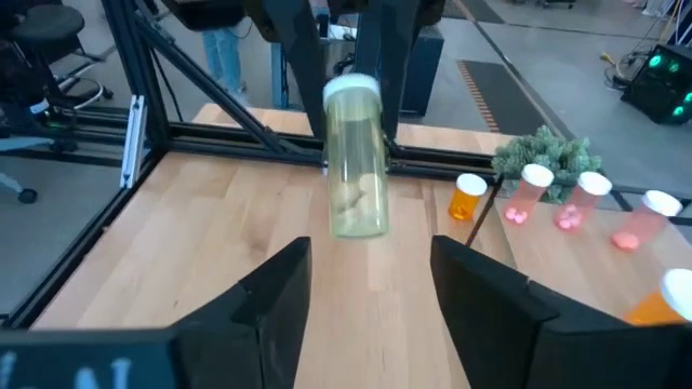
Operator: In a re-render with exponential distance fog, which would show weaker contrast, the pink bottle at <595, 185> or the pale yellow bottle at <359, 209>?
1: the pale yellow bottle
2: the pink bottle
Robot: 2
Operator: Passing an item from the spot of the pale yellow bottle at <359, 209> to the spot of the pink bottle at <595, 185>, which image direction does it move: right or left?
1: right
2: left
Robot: 1
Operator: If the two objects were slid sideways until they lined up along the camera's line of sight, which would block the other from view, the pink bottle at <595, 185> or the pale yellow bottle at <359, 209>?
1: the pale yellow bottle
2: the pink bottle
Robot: 1
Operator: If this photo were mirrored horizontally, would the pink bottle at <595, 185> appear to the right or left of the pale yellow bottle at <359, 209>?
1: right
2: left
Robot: 2
